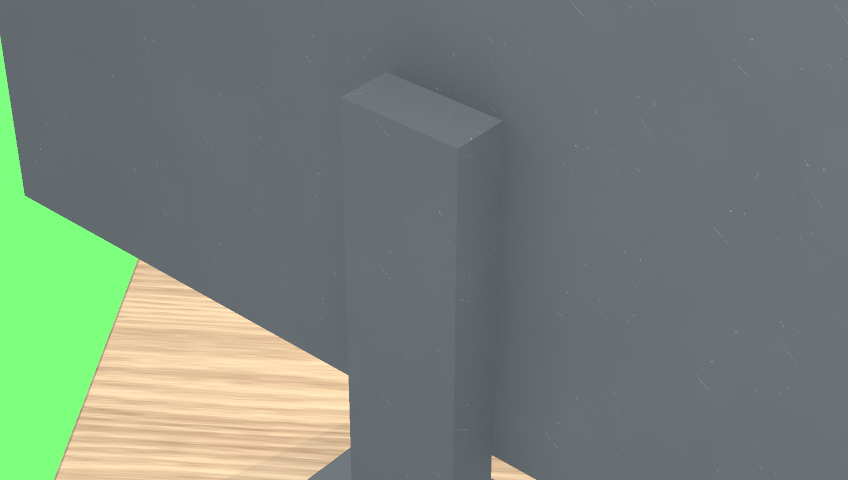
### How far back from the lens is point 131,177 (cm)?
78.3 centimeters.

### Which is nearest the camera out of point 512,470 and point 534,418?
Point 534,418.

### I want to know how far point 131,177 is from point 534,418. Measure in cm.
23.3 centimeters.

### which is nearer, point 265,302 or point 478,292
Point 478,292.

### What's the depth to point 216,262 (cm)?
76.7 centimeters.

